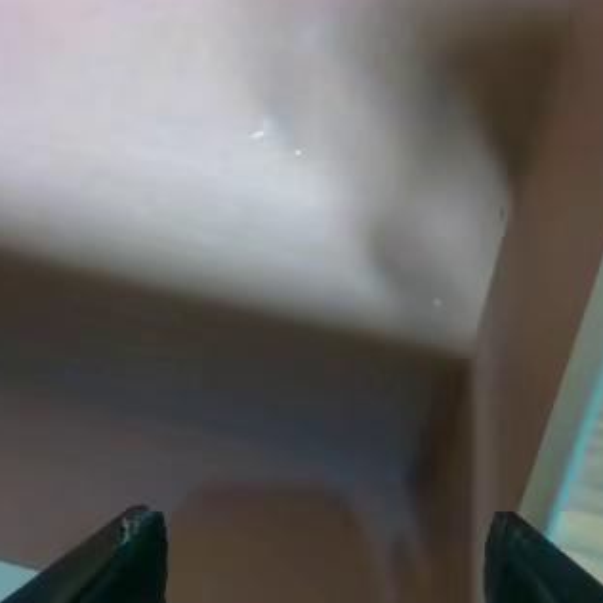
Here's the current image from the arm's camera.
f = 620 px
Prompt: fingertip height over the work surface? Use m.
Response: The tool tip's height over the work surface is 0.096 metres.

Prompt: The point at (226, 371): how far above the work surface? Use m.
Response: Measured up from the work surface, the point at (226, 371) is at 0.000 metres.

